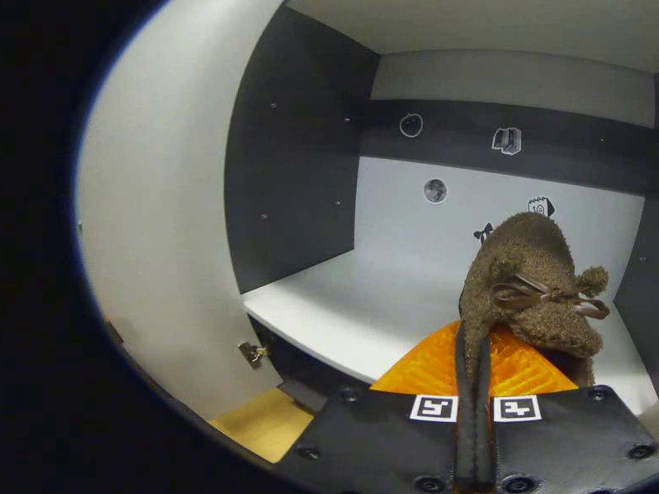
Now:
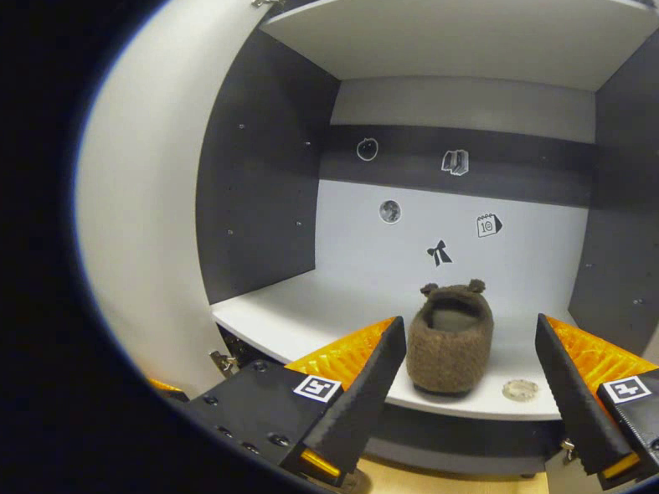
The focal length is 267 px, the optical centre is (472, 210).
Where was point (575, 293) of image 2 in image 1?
[623, 287]
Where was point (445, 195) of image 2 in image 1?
[495, 175]
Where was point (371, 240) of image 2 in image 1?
[415, 221]
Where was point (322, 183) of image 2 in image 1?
[363, 160]
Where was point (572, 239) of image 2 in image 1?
[626, 229]
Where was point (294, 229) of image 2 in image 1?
[332, 209]
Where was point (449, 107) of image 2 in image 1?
[499, 82]
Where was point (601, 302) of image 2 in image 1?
[651, 302]
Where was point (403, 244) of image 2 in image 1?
[448, 226]
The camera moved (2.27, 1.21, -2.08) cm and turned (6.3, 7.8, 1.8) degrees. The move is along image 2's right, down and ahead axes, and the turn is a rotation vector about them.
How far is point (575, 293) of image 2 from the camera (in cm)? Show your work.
Same point in image 1: (623, 287)
Lens distortion: too large to triangulate
Depth by eye ≈ 40.5 cm
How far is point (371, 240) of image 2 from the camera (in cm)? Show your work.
Same point in image 1: (415, 221)
Lens distortion: too large to triangulate
Depth by eye ≈ 44.3 cm
